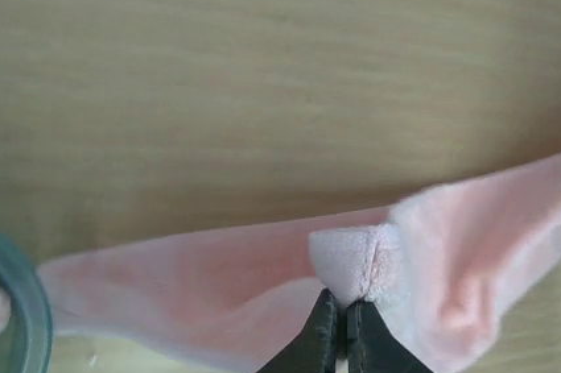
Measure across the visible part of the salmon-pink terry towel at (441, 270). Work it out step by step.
Physical span ≈ 16.8 cm
Endpoints: (419, 194), (469, 363)
Span in the image = √((469 - 419)² + (363 - 194)²) = 176 px
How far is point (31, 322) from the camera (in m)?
0.335
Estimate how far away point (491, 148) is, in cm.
53.5
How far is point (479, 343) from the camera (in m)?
0.495
